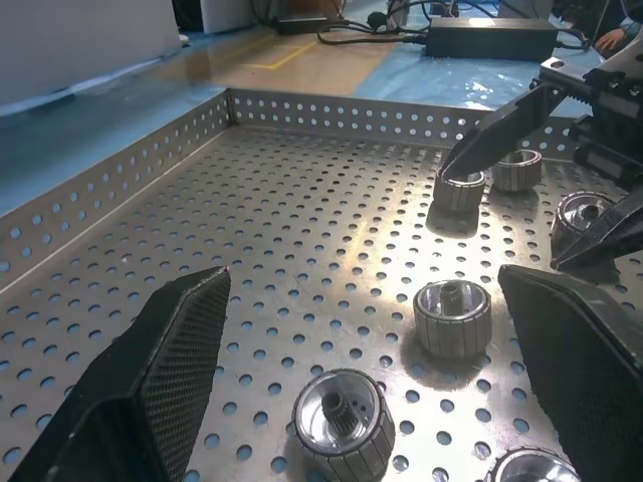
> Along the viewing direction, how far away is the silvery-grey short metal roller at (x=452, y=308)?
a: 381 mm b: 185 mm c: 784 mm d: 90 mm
b: 185 mm
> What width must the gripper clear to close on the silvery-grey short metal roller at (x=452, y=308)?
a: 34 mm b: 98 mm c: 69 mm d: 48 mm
a: 34 mm
